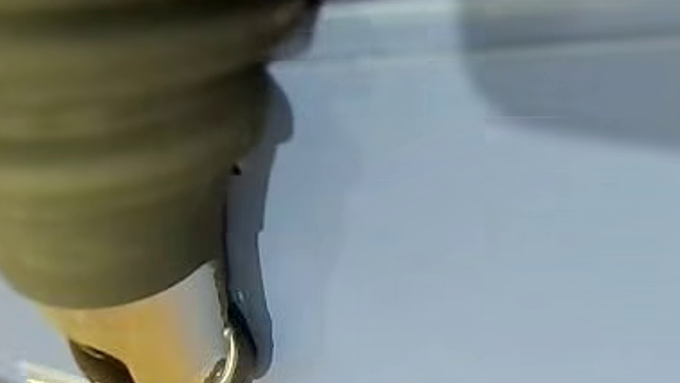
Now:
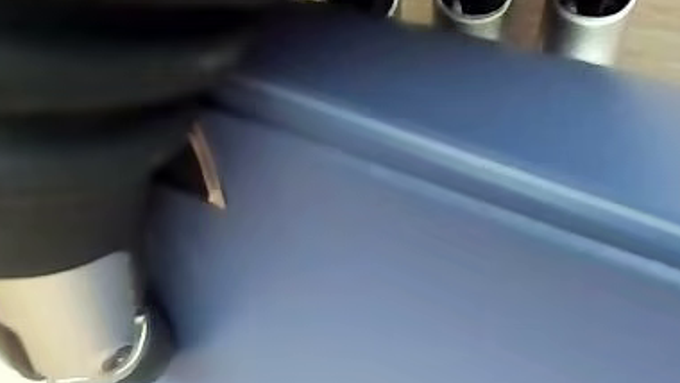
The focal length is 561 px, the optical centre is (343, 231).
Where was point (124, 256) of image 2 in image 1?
on the gripper
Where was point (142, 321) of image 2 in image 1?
on the gripper
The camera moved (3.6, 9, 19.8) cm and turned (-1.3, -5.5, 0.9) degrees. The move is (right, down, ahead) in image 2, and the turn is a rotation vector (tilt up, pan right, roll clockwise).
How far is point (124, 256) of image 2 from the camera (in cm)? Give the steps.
Match in image 1: it moves with the camera, so can't triangulate
Estimated depth ≈ 8.1 cm
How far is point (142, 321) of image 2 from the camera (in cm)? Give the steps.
Match in image 1: it moves with the camera, so can't triangulate
Estimated depth ≈ 9.0 cm
